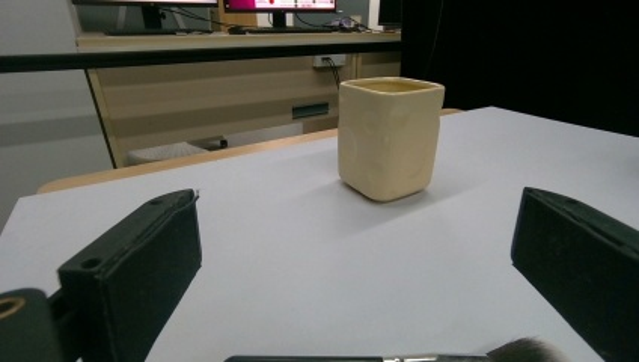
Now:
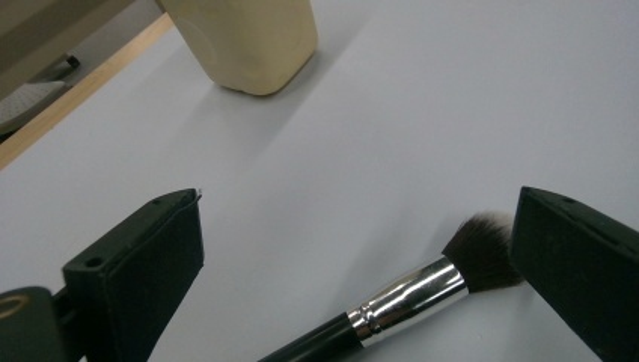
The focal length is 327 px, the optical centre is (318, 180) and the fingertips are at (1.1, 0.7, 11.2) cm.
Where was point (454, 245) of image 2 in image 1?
[499, 352]
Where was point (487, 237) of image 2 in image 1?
[530, 352]
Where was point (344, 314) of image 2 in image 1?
[379, 357]
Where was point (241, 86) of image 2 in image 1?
[360, 186]
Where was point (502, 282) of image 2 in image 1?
out of view
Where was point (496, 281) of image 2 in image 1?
out of view
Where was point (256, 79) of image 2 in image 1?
[374, 184]
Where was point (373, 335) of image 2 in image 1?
out of view
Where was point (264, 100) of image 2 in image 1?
[372, 203]
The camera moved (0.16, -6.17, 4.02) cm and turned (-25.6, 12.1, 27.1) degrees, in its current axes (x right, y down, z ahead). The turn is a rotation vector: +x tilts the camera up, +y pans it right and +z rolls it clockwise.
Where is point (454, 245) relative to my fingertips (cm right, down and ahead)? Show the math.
Match in image 1: (499, 352)
Lens distortion: small
With the camera's turn undone = (499, 352) rotated by (25.6, -12.1, -27.1) degrees = (427, 121)
Shift in y = 121 - 245 = -124 px
Pixels from centre = 121 - 180 = -59 px
Depth = (focal length * move down - pixels from centre * move ahead) / shift = (327 * (-6.17) - (-59) * 4.02) / (-124) = (-2017.59 - (-237.18)) / (-124) = -1780.41 / (-124) = 14.4 cm
Right of the camera = (x - centre x) * depth / focal length = (454 - 318) * 14.4 / 327 = 6.0 cm
Down from the camera = (y - centre y) * depth / focal length = (245 - 180) * 14.4 / 327 = 2.9 cm
Offset = (right, down, depth) - fingertips = (6.0, 2.9, 14.4) - (1.1, 0.7, 11.2) = (4.9, 2.2, 3.2) cm
Between the fingers? no
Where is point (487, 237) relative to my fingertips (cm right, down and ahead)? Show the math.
Match in image 1: (530, 352)
Lens distortion: small
With the camera's turn undone = (530, 352) rotated by (25.6, -12.1, -27.1) degrees = (449, 109)
Shift in y = 109 - 237 = -128 px
Pixels from centre = 109 - 180 = -71 px
Depth = (focal length * move down - pixels from centre * move ahead) / shift = (327 * (-6.17) - (-71) * 4.02) / (-128) = (-2017.59 - (-285.42)) / (-128) = -1732.17 / (-128) = 13.5 cm
Right of the camera = (x - centre x) * depth / focal length = (487 - 318) * 13.5 / 327 = 7.0 cm
Down from the camera = (y - centre y) * depth / focal length = (237 - 180) * 13.5 / 327 = 2.4 cm
Offset = (right, down, depth) - fingertips = (7.0, 2.4, 13.5) - (1.1, 0.7, 11.2) = (5.9, 1.7, 2.3) cm
Between the fingers? no
